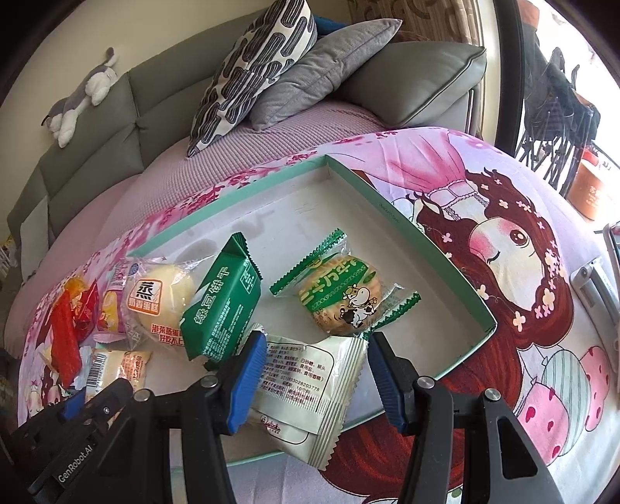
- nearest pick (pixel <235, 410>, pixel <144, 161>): Pixel <235, 410>.
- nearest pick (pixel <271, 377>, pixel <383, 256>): Pixel <271, 377>.
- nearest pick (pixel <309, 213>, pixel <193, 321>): Pixel <193, 321>.
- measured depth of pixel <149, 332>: 0.142 m.
